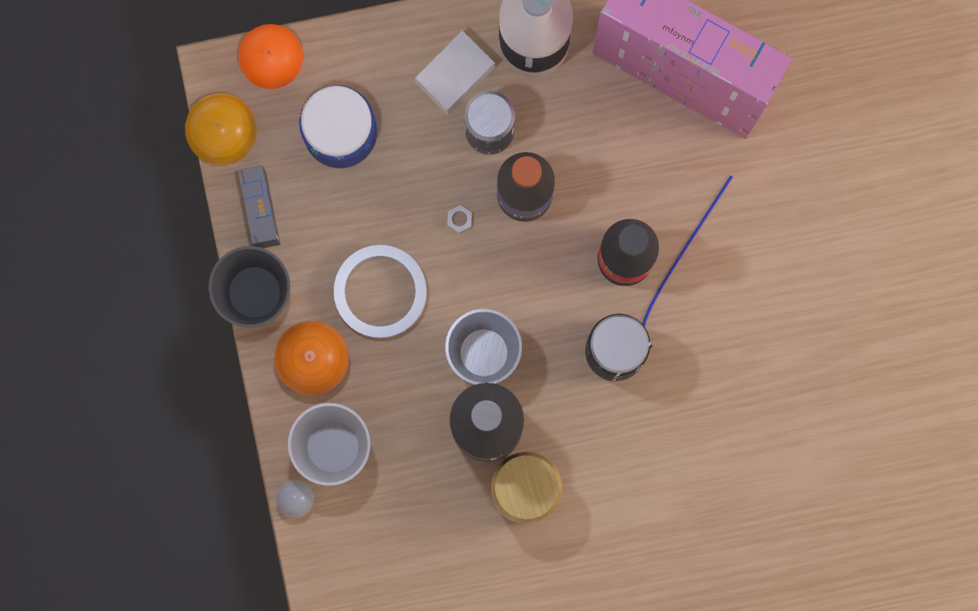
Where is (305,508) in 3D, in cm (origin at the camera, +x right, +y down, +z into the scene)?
(-19.5, 21.5, 375.2)

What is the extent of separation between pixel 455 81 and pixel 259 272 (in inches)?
11.59

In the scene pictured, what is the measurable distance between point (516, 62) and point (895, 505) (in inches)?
24.53

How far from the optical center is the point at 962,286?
3.801 m

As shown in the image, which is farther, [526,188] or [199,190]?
[199,190]

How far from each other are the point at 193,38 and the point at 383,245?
0.830m

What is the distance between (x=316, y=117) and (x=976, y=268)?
728 mm

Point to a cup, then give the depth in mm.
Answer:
[484,347], 3792 mm

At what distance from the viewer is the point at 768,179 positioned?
12.496 feet

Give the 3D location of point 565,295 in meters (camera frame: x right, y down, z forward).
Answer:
(0.083, -0.011, 3.800)

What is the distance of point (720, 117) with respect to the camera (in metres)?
3.760

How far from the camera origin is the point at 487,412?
3.490 m

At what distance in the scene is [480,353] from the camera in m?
3.792

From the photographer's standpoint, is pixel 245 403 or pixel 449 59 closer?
pixel 449 59

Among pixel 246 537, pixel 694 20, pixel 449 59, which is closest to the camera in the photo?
pixel 694 20

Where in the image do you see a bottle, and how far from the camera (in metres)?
(525, 186), 3.587 metres

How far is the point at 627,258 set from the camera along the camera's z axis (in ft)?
11.878

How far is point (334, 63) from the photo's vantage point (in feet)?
12.526

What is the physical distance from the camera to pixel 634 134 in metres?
3.812
